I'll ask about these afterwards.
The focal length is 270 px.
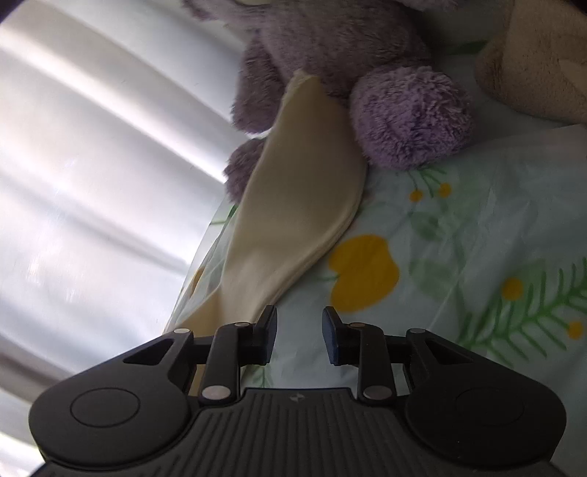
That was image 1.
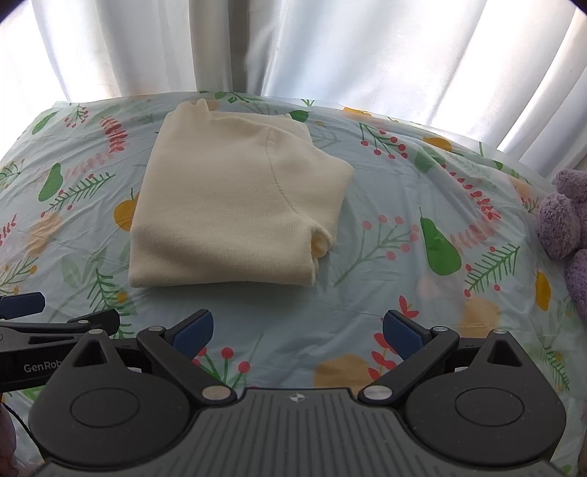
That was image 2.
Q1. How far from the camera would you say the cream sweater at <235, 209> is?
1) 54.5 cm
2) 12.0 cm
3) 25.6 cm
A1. 3) 25.6 cm

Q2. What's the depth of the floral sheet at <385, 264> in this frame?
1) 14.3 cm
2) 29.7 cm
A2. 2) 29.7 cm

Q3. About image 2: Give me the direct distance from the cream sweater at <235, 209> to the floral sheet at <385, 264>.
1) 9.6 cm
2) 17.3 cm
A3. 2) 17.3 cm

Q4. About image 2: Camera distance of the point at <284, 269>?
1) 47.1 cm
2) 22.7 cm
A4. 2) 22.7 cm

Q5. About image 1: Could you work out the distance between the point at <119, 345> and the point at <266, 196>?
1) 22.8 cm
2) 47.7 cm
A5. 2) 47.7 cm

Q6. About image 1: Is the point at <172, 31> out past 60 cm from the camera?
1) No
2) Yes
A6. 1) No

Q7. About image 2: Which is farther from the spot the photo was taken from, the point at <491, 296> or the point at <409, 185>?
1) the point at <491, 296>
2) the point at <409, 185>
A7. 2) the point at <409, 185>

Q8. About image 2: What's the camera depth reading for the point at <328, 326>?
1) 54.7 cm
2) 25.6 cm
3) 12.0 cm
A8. 2) 25.6 cm

